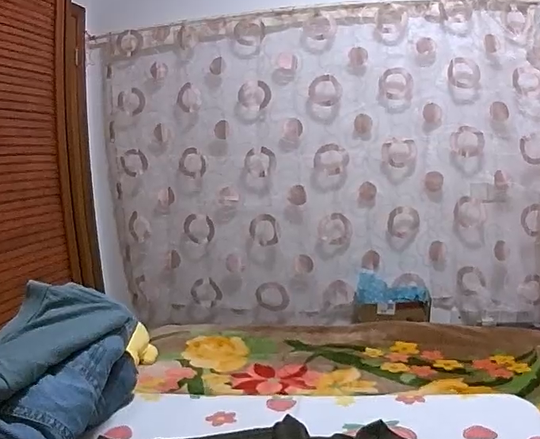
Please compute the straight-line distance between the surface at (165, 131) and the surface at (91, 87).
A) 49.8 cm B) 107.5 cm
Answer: A)
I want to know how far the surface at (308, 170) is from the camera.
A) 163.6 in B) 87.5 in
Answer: B)
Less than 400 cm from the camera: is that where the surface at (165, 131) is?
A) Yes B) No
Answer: A)
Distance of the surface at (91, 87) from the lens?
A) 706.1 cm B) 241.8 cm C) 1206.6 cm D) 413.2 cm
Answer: B)
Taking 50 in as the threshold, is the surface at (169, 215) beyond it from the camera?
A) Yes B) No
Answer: A)
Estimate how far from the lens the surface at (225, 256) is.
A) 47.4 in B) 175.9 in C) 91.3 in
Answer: C)
